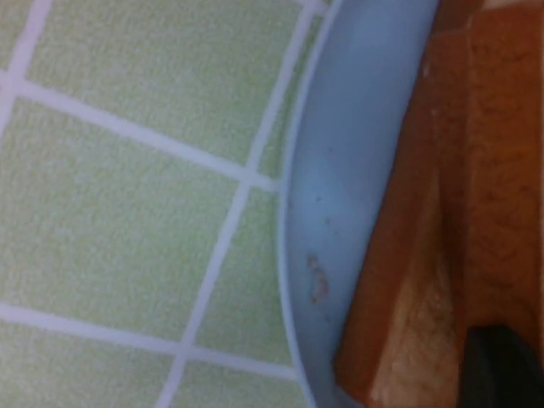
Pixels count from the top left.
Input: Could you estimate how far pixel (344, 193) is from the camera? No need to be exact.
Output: 146 mm
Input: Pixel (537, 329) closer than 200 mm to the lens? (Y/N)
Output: Y
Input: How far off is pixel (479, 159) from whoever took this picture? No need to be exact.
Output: 113 mm
